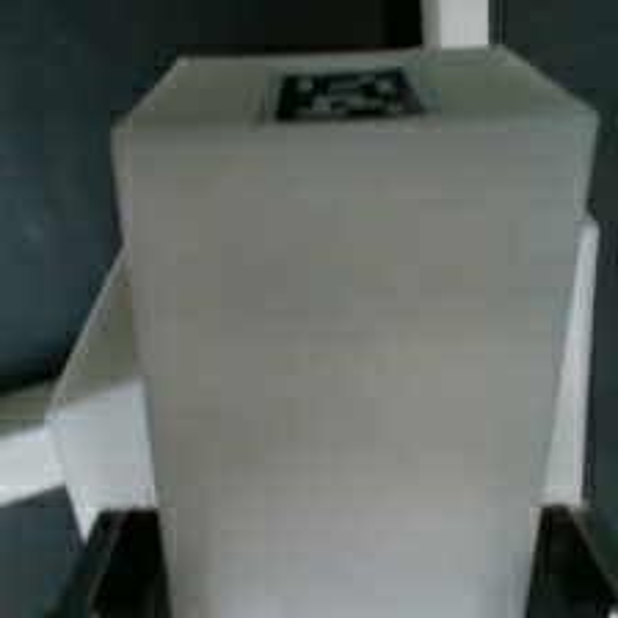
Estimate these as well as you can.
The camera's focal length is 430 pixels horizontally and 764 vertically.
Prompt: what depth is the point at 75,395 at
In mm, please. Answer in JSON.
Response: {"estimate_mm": 96}

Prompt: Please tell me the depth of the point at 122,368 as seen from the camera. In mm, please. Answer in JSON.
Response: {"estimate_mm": 96}

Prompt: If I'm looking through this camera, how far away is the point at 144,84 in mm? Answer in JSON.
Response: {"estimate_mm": 202}

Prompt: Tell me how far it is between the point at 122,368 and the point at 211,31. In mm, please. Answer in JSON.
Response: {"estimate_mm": 129}

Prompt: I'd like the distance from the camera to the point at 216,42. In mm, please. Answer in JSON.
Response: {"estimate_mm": 200}

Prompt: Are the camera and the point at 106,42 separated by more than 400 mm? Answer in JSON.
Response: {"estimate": false}

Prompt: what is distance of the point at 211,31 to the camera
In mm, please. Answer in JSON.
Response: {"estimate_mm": 199}

